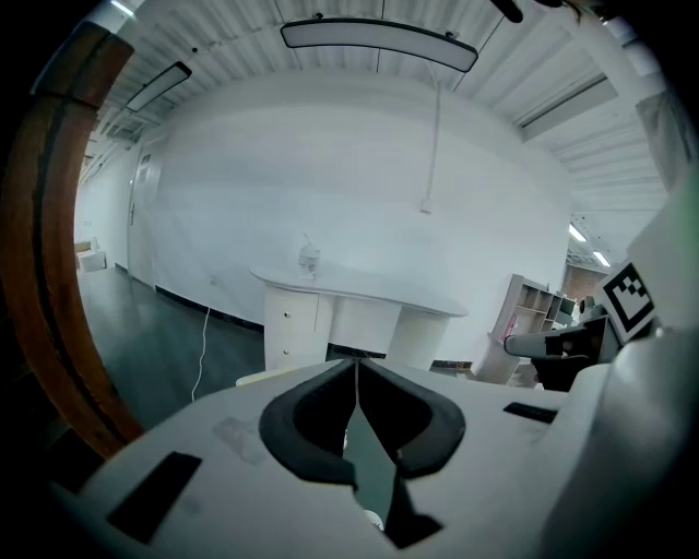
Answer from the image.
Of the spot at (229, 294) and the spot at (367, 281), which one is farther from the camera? spot at (229, 294)
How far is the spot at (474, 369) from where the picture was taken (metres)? 1.312
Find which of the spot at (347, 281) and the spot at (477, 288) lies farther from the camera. spot at (477, 288)
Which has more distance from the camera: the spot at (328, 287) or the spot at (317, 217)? spot at (317, 217)
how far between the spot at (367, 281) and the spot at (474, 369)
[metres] 1.489
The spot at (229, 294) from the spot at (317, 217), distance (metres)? 1.059
